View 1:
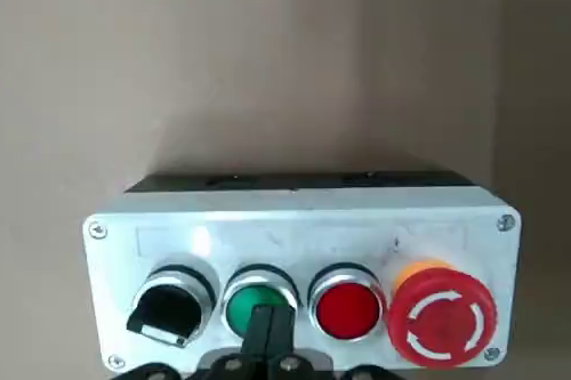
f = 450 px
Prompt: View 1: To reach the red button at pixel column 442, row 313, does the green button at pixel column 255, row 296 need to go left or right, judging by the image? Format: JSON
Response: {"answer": "right"}

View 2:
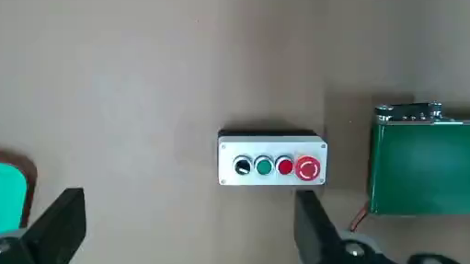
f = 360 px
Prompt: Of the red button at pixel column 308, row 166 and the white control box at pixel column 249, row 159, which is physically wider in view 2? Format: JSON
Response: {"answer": "white control box"}

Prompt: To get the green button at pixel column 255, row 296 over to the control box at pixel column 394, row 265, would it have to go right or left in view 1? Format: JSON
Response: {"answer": "right"}

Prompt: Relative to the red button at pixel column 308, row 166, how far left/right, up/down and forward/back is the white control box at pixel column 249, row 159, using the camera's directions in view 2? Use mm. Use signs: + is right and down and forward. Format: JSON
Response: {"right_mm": -89, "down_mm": -8, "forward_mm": 10}

